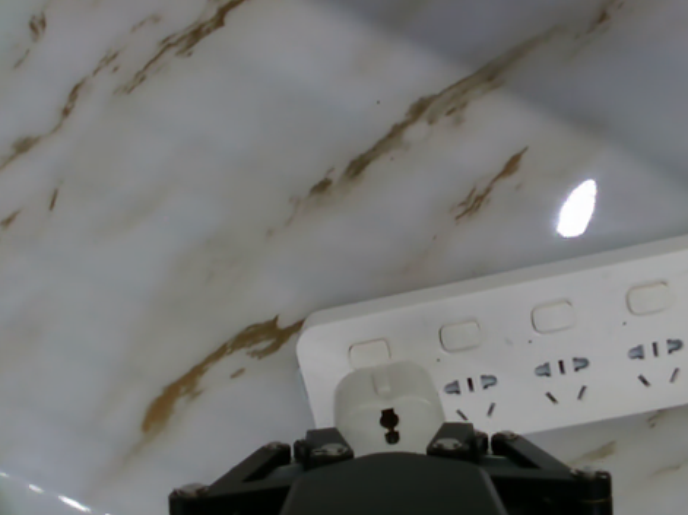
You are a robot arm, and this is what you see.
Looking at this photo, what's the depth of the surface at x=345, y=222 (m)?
Roughly 0.316 m from the viewpoint.
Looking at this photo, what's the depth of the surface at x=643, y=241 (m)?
Roughly 0.306 m from the viewpoint.
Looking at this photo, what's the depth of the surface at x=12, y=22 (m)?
Roughly 0.307 m from the viewpoint.
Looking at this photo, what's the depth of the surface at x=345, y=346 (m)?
Roughly 0.303 m from the viewpoint.
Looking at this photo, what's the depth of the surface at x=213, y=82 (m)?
Roughly 0.306 m from the viewpoint.
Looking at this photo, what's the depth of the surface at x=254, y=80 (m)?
Roughly 0.304 m from the viewpoint.
